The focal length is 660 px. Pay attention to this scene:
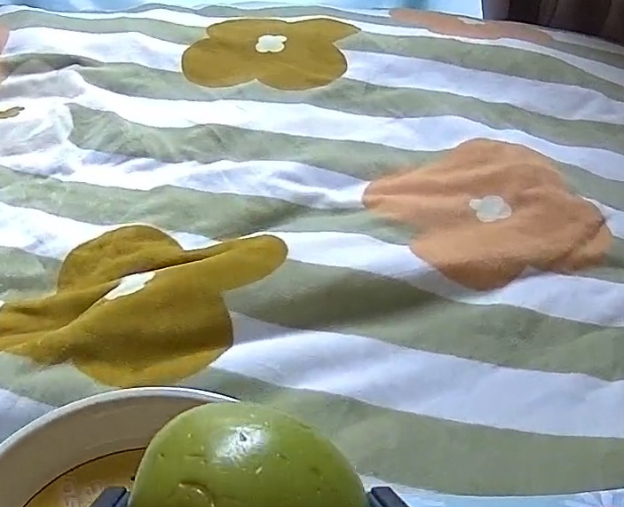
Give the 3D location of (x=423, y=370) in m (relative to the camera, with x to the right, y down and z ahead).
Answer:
(0.101, 0.103, 0.582)

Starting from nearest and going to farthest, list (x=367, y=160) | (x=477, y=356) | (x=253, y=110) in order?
(x=477, y=356) → (x=367, y=160) → (x=253, y=110)

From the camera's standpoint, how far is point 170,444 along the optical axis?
0.374 feet

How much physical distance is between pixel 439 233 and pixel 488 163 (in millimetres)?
155

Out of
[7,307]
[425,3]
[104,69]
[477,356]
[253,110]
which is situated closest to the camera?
[477,356]

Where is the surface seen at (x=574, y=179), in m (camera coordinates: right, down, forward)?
(0.332, -0.100, 0.789)

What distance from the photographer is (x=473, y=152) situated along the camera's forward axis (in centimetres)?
82.1

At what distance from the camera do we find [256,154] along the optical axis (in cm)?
82.7

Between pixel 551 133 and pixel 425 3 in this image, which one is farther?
pixel 425 3

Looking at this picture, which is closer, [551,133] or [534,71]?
[551,133]

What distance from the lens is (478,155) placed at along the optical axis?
816 mm

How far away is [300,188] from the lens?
0.78m

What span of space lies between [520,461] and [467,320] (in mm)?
157

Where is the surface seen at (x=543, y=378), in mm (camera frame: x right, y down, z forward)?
(214, 109, 573)

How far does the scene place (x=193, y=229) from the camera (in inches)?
28.76

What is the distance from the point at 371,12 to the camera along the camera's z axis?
1141 mm

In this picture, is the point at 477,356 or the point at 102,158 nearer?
the point at 477,356

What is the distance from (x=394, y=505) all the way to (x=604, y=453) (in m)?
0.47

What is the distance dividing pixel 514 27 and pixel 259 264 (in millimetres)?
776

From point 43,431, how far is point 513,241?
544 millimetres

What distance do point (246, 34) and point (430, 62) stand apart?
0.30 metres

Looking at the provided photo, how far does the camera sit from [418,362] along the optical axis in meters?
0.59

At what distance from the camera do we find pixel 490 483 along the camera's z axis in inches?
19.55
